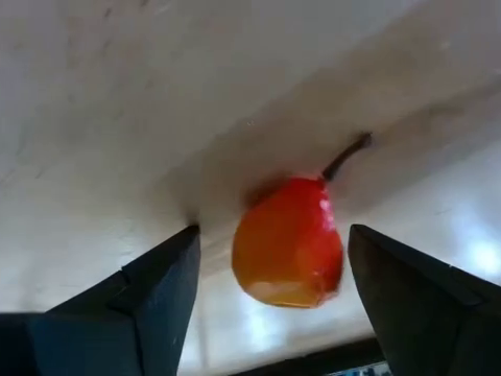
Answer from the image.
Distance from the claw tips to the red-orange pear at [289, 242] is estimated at 0.02 m.
